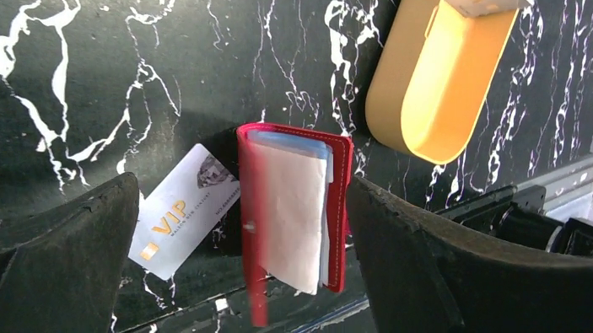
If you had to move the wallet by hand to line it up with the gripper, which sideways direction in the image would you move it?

left

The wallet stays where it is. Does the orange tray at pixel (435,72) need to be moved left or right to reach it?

left

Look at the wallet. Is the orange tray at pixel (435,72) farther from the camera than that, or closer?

farther

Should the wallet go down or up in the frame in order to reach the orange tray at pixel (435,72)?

up

